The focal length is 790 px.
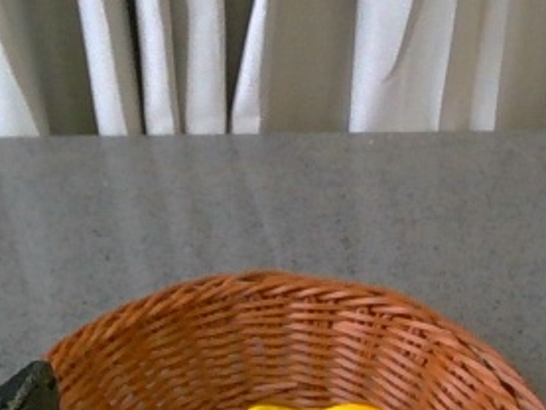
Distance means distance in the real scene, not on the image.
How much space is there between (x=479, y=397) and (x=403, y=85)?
0.343 metres

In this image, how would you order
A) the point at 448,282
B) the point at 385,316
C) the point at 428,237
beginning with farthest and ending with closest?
the point at 428,237
the point at 448,282
the point at 385,316

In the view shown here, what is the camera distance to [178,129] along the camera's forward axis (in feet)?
2.211

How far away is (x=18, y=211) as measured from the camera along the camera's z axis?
1.910 feet

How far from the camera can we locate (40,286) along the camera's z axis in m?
0.506

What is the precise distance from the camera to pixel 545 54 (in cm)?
62.7

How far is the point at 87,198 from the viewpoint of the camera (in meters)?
0.594

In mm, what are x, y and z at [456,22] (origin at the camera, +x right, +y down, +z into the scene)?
(138, -137, 584)

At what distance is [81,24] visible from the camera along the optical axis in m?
0.633

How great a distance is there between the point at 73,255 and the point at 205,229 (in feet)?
0.294

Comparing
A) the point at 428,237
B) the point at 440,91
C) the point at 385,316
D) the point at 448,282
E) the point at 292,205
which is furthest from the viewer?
the point at 440,91

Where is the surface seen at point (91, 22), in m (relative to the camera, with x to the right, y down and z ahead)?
(-0.141, -0.142, 0.622)

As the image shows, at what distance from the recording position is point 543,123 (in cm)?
66.3

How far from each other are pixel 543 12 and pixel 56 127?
0.422 m

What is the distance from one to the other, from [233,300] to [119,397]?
0.069 meters

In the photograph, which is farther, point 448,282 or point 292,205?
point 292,205

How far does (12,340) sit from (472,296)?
0.273m

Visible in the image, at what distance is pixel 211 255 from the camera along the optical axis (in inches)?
20.67

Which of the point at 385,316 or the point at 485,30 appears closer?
the point at 385,316

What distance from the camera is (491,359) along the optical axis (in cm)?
33.6

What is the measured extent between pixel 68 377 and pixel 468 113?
0.419 m

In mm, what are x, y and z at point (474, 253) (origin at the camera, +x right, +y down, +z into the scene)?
(132, 32, 509)
